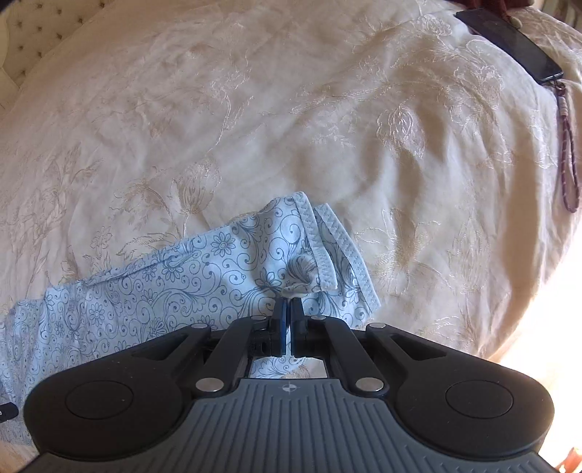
What's the range from the camera to the spot at pixel 449,50? approx. 7.6 inches
If you measured straight from the spot at pixel 391,164 to the spot at pixel 511,162 with a ruler, what would you get? approx. 4.8 inches
If I'm looking through this camera, how far away is the spot at pixel 511,162? approx. 6.8 inches
Which is closer: the spot at pixel 208,32, the spot at pixel 192,110? the spot at pixel 192,110
Can you estimate how far the spot at pixel 358,156 is from the spot at pixel 208,32? approx. 16.8 inches
The spot at pixel 358,156 is how far from the camera? approx. 8.2 inches
What depth would a depth sensor at the camera report for the spot at pixel 489,235? approx. 7.4 inches
